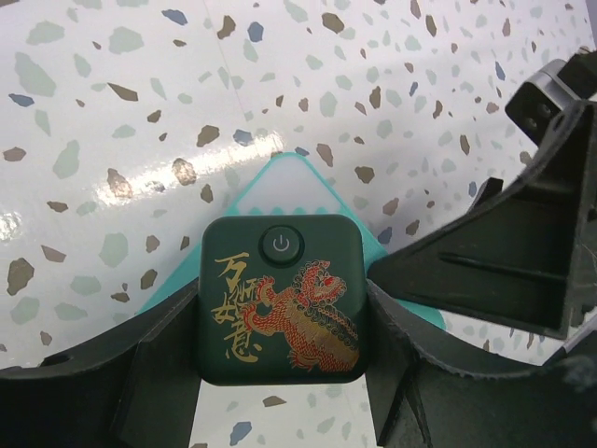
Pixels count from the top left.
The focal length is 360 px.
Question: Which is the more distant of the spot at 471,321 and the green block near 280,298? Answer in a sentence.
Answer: Comparing the green block near 280,298 and the spot at 471,321, the more distant object is the spot at 471,321.

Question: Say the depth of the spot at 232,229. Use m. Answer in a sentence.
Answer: In this image, the depth of the spot at 232,229 is roughly 0.121 m.

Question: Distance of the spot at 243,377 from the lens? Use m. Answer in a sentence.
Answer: The spot at 243,377 lies at roughly 0.110 m from the camera.

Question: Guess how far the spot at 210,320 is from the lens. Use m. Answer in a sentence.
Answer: In camera coordinates, the spot at 210,320 has a depth of 0.113 m.

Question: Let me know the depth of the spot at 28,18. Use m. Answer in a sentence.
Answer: From where the picture was taken, the spot at 28,18 is about 0.208 m away.

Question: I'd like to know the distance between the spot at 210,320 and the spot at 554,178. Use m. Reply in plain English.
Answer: Straight-line distance, the spot at 210,320 to the spot at 554,178: 0.149 m.

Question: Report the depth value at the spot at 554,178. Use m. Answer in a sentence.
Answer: The spot at 554,178 sits 0.152 m from the camera.

